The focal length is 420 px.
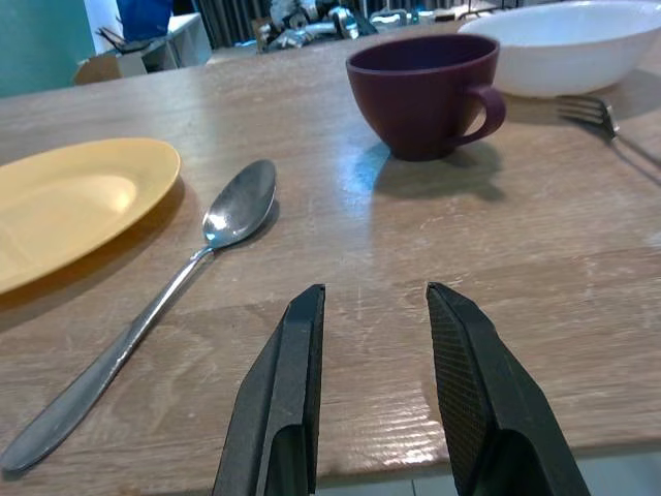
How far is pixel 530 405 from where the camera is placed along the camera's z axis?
0.068m

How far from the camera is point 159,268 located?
22.4 cm

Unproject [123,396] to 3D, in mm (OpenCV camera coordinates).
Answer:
(-80, 59, 160)

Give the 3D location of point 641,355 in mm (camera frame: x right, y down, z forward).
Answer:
(104, 38, 141)

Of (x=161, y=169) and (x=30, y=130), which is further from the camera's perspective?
(x=30, y=130)

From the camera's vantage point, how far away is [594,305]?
161 mm

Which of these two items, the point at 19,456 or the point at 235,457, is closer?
the point at 235,457

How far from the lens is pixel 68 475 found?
5.41 inches

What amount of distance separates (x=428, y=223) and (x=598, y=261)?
0.257 feet

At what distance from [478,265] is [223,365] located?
0.119 m

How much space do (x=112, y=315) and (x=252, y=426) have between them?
0.537 feet

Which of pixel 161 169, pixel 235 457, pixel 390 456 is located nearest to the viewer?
pixel 235 457

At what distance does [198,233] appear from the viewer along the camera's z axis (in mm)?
246

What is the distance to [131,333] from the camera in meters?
0.184

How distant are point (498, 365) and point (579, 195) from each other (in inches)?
7.12

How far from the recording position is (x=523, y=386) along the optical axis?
71 mm

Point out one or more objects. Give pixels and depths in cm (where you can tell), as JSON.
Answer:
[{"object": "spoon", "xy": [195, 258], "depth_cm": 22.0}, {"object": "maroon cup", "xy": [423, 94]}]

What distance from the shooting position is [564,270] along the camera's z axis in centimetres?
17.9
